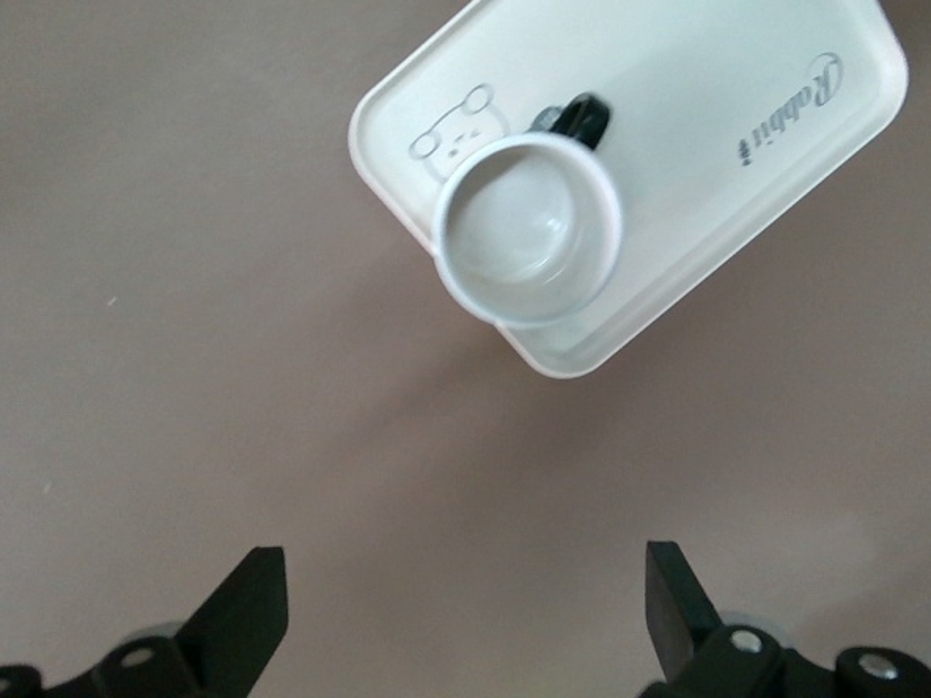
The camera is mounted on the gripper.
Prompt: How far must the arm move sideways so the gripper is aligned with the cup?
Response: Right: 2.3 centimetres.

